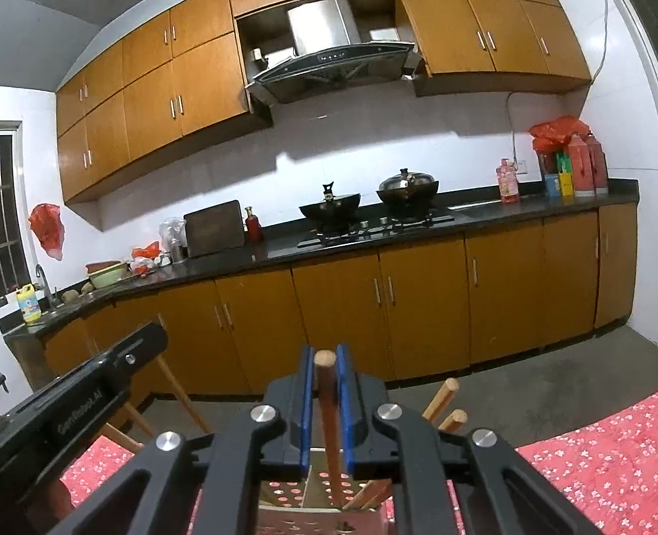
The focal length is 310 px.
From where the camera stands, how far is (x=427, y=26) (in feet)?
3.861

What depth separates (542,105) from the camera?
4.877ft

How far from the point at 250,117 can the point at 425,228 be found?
3.515 feet

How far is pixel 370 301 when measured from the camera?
1.337 metres

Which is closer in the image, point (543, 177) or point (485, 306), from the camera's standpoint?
point (485, 306)

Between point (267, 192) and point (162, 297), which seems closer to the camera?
point (162, 297)

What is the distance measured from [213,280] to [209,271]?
0.052 meters

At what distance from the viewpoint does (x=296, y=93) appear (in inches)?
61.47

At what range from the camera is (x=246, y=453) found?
6.7 cm

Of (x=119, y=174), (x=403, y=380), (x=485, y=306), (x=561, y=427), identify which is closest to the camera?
(x=561, y=427)

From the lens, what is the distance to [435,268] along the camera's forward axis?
127.0 cm

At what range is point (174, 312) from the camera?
1.464m

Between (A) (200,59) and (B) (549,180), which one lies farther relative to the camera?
(B) (549,180)

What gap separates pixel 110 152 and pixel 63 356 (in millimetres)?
1267

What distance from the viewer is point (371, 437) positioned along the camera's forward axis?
3.10 inches

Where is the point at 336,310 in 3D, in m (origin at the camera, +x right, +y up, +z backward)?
(0.031, -0.191, -1.362)

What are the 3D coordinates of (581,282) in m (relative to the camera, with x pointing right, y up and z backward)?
(1.300, -0.061, -1.188)

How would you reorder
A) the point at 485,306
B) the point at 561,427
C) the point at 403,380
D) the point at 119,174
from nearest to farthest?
the point at 561,427, the point at 485,306, the point at 403,380, the point at 119,174

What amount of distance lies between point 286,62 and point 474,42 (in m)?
0.979

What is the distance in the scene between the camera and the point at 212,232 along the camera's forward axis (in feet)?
6.169

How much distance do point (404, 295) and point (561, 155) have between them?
136.8 centimetres

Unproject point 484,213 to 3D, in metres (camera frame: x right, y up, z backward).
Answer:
(0.751, 0.264, -1.343)

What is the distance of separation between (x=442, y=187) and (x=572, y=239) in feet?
2.723
